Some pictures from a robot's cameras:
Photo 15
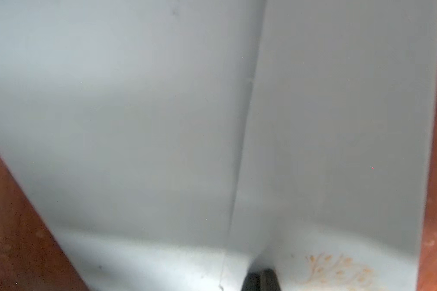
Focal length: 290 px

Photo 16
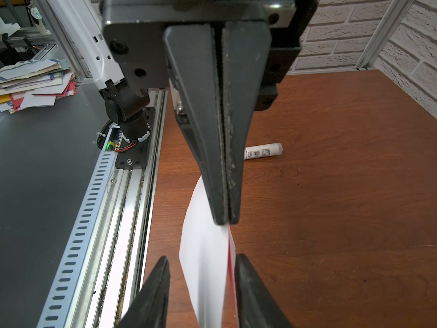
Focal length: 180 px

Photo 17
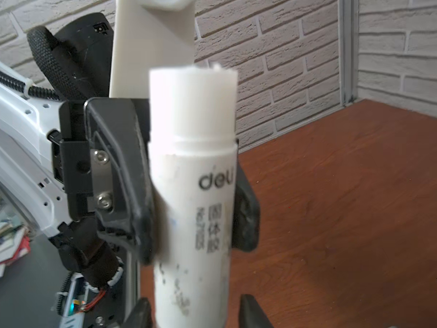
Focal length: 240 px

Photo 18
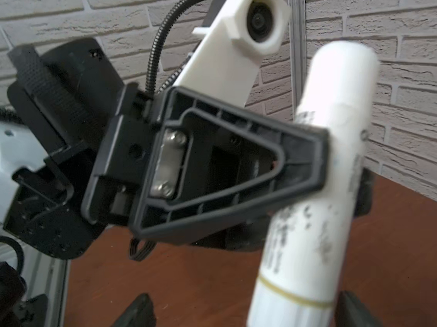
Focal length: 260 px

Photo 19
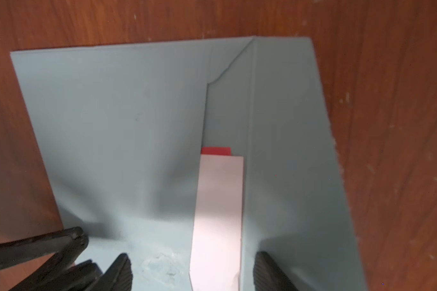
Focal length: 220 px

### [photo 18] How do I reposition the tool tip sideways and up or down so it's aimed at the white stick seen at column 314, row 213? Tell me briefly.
Translate 21mm right and 41mm up.

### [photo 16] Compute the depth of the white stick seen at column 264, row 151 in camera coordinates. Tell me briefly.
The depth is 403mm.

